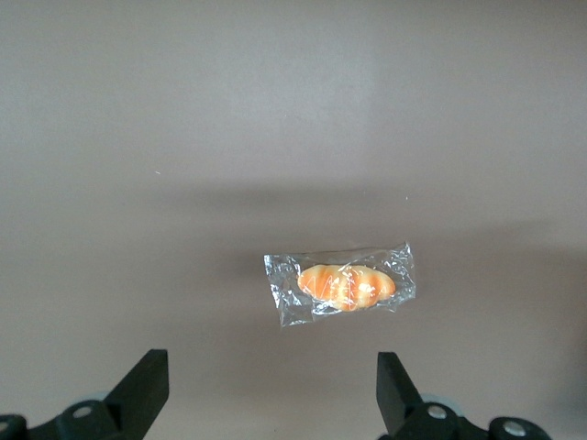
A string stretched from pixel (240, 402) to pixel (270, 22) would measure 54 centimetres.
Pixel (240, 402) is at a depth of 56 centimetres.
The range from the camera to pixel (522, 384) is 56 centimetres.
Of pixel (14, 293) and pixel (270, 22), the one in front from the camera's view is pixel (270, 22).
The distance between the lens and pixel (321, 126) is 46 centimetres.
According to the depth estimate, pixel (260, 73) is 44 centimetres from the camera.
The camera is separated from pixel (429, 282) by 51 centimetres.
